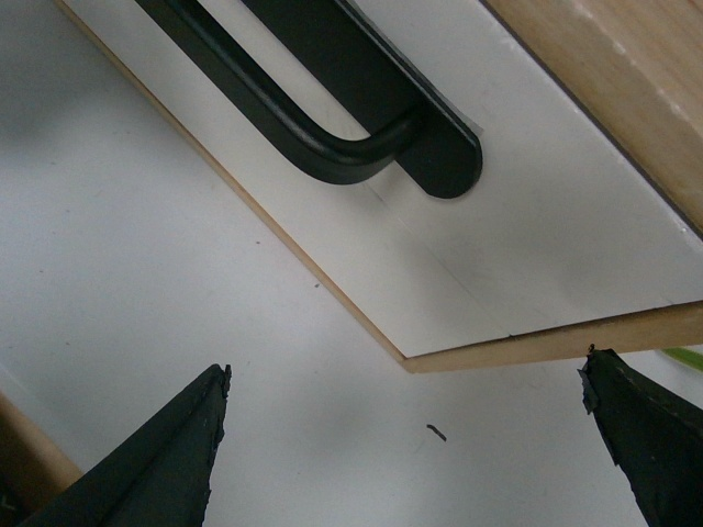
With the drawer at pixel (548, 209) set to zero depth, the point at (535, 311) sits at 3.0 cm.
With the point at (412, 249) set to zero depth, the point at (98, 141) sits at 9.6 cm.
With the point at (624, 254) set to zero depth, the point at (492, 236) sits at 2.8 cm.
The segment joining the point at (632, 230) and the drawer at pixel (548, 209) has a length of 1.9 cm.
Measured in 3D, the distance from the point at (492, 236) to the point at (624, 254) is 3.6 cm.
The photo places the point at (525, 92) at a depth of 9.1 cm.
